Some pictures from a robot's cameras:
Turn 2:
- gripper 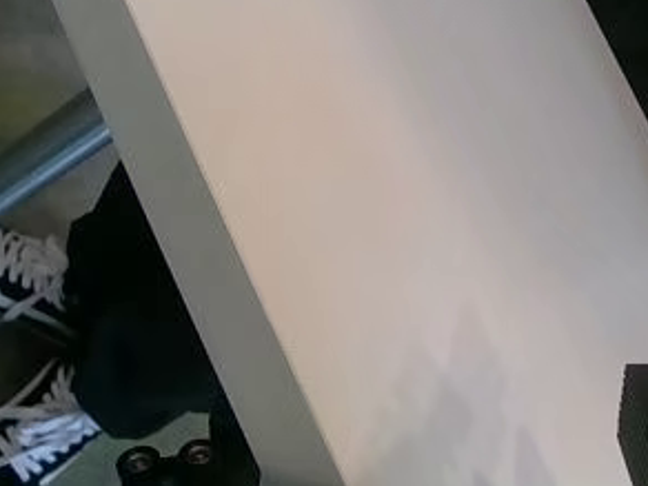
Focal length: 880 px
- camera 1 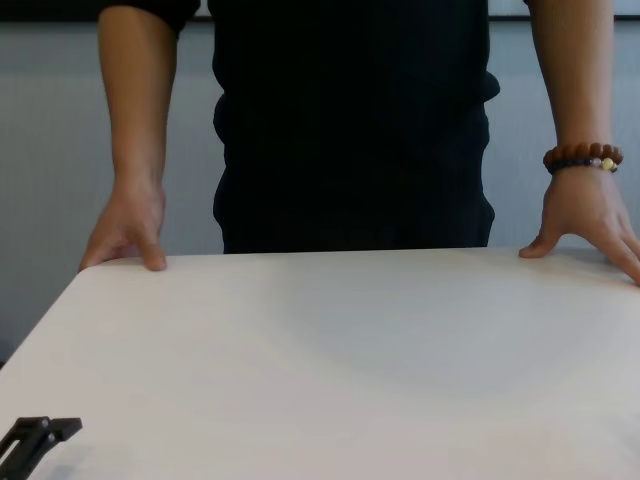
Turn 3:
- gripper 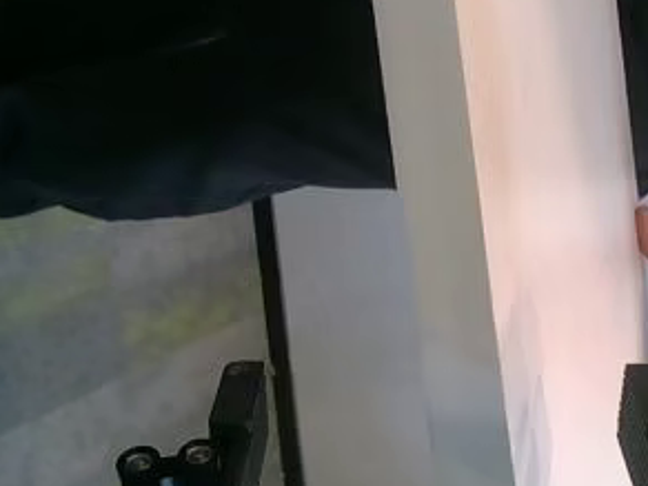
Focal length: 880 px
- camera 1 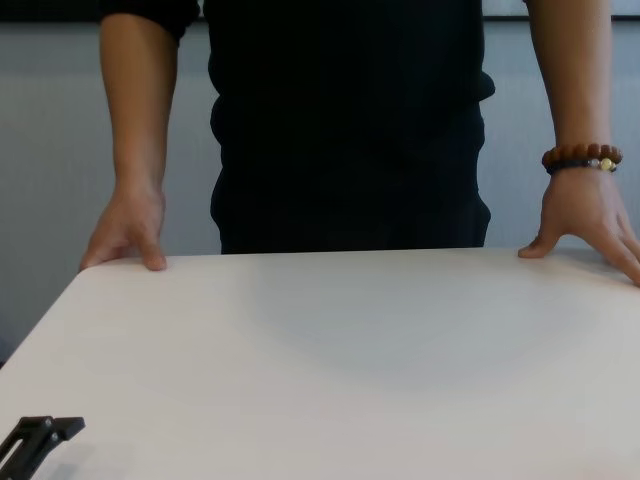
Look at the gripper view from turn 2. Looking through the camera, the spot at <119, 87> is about 153 millimeters away.
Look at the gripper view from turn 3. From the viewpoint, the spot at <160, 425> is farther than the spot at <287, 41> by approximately 699 millimeters.
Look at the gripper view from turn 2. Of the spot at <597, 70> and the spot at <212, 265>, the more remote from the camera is the spot at <597, 70>.
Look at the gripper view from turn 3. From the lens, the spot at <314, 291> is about 1645 millimeters away.
